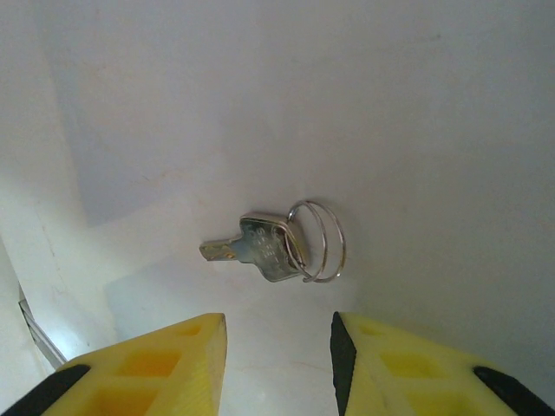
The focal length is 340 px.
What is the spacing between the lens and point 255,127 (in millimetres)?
96

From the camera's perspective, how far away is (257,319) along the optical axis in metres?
0.13

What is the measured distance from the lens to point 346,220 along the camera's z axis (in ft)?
0.28

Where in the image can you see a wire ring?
[321, 241]

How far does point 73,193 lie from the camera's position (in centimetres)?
20.7

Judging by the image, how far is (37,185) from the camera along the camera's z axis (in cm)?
25.1

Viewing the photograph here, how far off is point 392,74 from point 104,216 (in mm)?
172

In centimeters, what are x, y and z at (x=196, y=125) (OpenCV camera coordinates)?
(-2.6, -2.7, 11.2)

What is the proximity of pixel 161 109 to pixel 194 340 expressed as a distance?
8.2cm

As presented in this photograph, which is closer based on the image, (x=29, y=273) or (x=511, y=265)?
(x=511, y=265)

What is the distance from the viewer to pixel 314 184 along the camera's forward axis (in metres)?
0.09

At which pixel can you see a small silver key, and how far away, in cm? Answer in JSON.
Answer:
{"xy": [264, 247], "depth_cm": 10.7}

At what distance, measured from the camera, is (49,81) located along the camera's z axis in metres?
0.17

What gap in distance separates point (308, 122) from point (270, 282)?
0.06 m

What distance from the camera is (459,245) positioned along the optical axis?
0.233ft

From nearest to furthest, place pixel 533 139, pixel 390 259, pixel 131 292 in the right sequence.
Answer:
1. pixel 533 139
2. pixel 390 259
3. pixel 131 292

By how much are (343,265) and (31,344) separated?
649mm

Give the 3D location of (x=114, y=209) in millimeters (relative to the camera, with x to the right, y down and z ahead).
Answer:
(-83, 1, 175)

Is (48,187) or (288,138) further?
(48,187)
